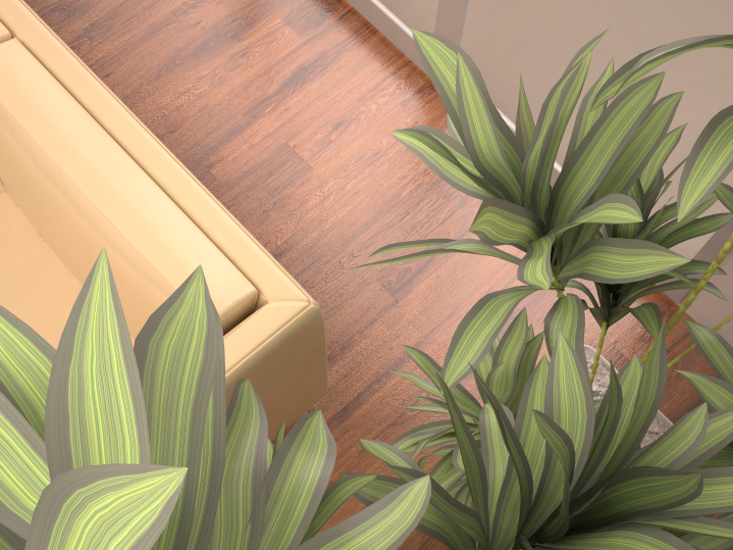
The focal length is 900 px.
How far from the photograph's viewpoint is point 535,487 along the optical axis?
1.33 metres

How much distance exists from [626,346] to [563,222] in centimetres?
137

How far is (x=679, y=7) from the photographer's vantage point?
196cm

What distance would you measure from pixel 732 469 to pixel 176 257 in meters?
1.12

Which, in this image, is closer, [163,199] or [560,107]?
[560,107]

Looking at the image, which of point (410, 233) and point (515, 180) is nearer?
point (515, 180)

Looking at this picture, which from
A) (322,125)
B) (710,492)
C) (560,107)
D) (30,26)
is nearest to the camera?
(710,492)

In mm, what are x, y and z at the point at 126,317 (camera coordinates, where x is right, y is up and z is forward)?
(-530, -96, 2015)

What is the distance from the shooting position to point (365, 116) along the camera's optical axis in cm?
291

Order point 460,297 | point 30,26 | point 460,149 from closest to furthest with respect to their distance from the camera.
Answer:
point 460,149
point 30,26
point 460,297

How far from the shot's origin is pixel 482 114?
120 cm

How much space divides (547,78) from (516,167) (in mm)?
1248

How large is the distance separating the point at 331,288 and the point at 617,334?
86 cm

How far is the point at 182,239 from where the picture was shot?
70.8 inches

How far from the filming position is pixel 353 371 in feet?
8.40

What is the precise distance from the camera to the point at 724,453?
4.61ft

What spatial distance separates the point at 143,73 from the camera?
2.95m

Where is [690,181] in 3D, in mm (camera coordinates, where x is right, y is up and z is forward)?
(387, 112, 1073)

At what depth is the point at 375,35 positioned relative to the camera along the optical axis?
3.04 meters

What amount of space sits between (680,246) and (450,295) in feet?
2.19

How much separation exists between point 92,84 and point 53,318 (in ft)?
1.85

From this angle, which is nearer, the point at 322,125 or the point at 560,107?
the point at 560,107

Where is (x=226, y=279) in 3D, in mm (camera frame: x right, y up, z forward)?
(-271, -9, 1770)
